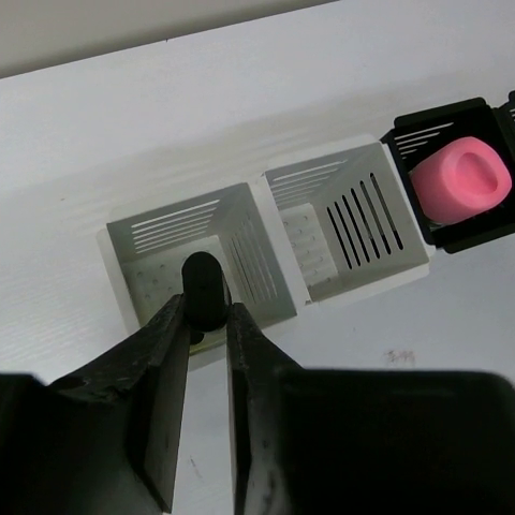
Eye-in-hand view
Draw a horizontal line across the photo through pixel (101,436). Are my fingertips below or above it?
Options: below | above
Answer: above
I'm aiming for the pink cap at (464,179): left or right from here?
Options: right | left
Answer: right
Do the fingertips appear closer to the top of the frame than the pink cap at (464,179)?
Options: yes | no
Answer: no
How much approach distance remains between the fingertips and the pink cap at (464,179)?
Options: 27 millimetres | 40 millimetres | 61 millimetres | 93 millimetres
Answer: 93 millimetres
